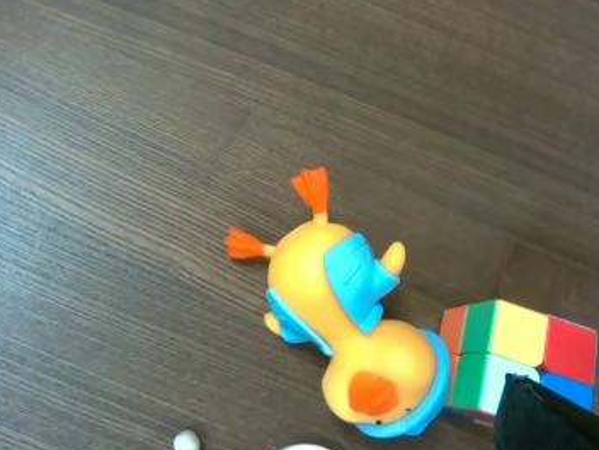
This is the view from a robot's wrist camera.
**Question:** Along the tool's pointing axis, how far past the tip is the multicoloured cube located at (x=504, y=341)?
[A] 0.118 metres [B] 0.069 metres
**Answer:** A

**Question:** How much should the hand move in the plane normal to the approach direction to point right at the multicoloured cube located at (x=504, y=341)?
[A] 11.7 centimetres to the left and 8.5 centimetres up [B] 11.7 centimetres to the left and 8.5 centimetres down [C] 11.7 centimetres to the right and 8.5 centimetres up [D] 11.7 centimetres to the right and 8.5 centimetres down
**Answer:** D

